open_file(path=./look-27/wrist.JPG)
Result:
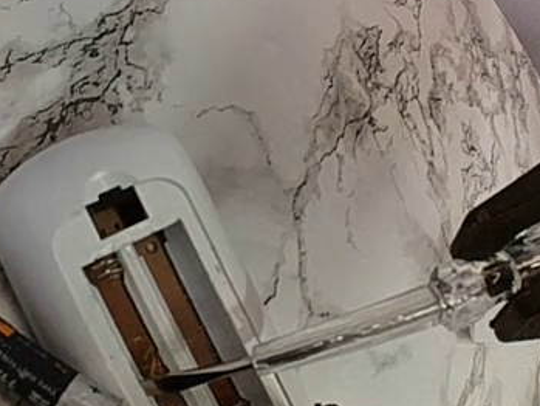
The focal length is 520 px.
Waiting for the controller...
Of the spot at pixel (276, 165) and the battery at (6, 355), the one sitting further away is the spot at pixel (276, 165).
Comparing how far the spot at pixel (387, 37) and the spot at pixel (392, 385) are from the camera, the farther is the spot at pixel (387, 37).
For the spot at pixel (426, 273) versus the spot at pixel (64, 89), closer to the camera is the spot at pixel (64, 89).
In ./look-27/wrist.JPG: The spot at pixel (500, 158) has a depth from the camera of 31.5 cm.
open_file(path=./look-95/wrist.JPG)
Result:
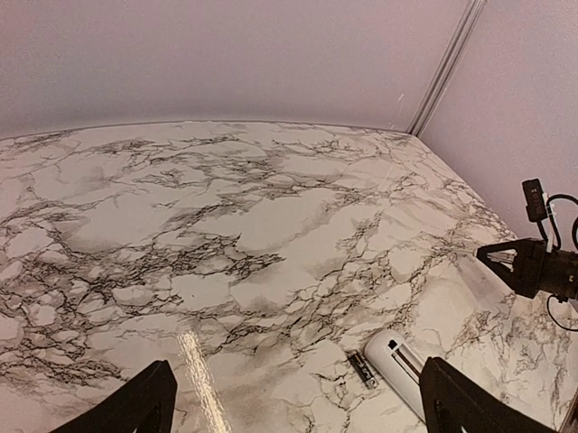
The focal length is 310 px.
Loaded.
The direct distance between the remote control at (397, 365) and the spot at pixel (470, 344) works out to 13.6 cm.
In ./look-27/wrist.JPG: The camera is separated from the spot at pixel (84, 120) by 12.0 cm.
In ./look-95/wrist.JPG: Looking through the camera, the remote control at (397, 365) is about 25.3 cm away.
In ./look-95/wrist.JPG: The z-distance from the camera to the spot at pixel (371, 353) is 26.2 cm.
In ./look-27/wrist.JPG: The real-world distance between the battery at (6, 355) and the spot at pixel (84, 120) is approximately 6.4 cm.
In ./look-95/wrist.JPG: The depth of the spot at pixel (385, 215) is 45.5 cm.
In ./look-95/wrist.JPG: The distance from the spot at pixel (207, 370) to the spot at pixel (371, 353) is 14.9 cm.
